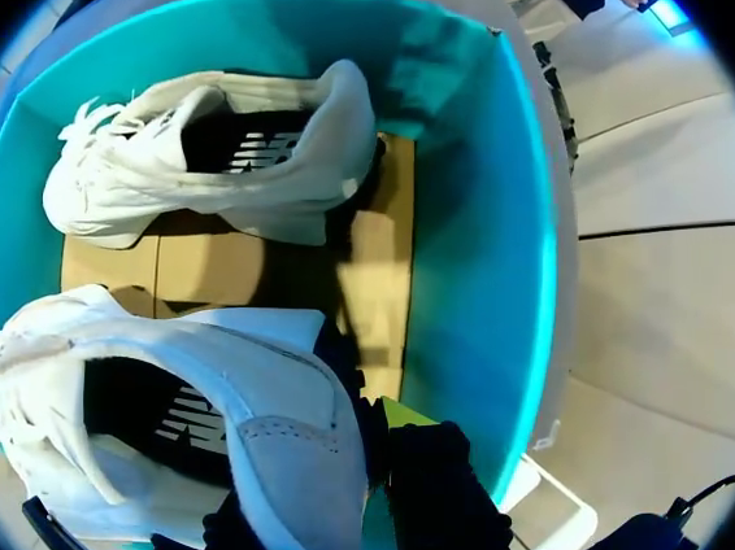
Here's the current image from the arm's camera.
is the spot at pixel 366,142 behind the spot at pixel 375,278 depth-wise
Answer yes or no.
=> no
How far off is the spot at pixel 177,296 from the spot at pixel 143,196? In mm, please.
=> 105 millimeters
What's the camera depth reading for the spot at pixel 177,296? In mm, please.
=> 180 millimeters
